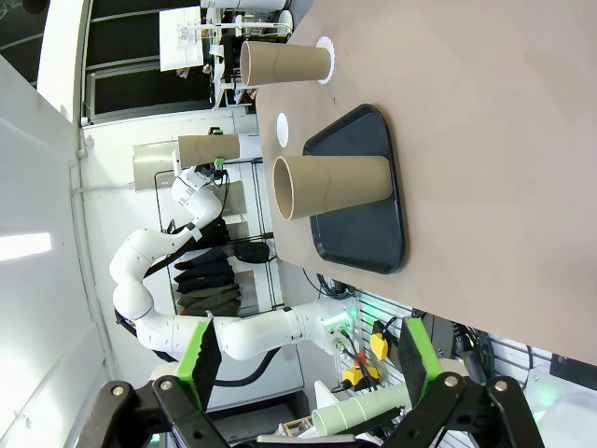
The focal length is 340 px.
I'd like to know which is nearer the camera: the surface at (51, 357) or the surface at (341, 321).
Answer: Between the surface at (51, 357) and the surface at (341, 321), the one more in the foreground is the surface at (341, 321).
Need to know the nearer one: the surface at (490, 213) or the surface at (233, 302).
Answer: Out of the surface at (490, 213) and the surface at (233, 302), closest to the camera is the surface at (490, 213).
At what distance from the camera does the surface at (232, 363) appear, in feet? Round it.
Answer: The z-distance from the camera to the surface at (232, 363) is 13 feet.
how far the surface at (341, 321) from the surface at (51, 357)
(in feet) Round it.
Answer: The segment joining the surface at (341, 321) and the surface at (51, 357) has a length of 9 feet.
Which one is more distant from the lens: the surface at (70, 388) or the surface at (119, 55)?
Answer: As for the surface at (70, 388) and the surface at (119, 55), the farther away is the surface at (119, 55).
